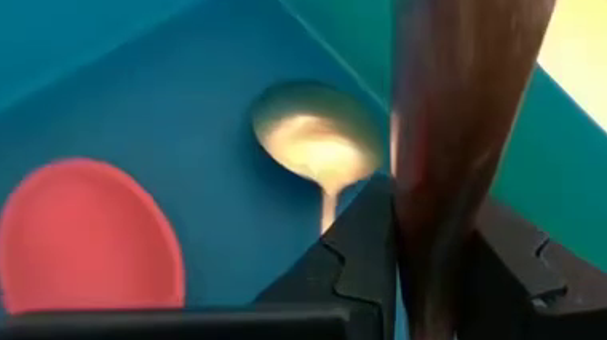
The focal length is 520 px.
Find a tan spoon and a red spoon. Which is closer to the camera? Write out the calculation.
Tan spoon: at (313, 123), depth ≈ 19.3 cm
Red spoon: at (87, 240), depth ≈ 14.7 cm
Depths: 14.7 < 19.3
Closer to the camera: red spoon
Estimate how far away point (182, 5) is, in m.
0.20
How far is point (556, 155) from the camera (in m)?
0.19
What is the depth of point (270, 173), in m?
0.19
